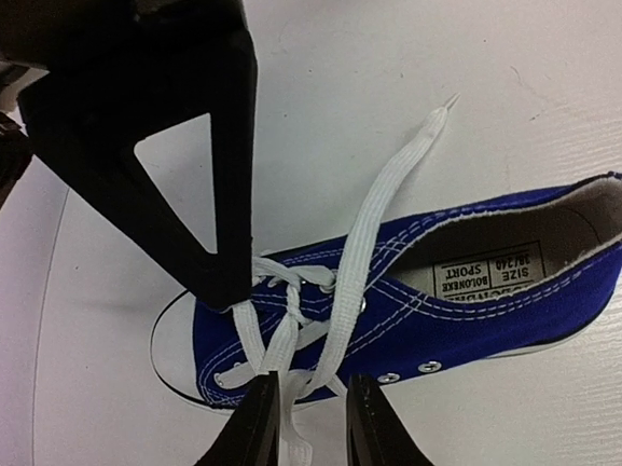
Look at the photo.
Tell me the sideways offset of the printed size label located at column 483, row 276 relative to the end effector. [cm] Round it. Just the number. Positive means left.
-7
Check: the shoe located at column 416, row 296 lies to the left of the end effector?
No
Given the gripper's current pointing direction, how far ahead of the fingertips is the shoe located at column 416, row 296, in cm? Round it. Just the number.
3
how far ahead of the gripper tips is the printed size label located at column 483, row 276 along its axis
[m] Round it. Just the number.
0.05
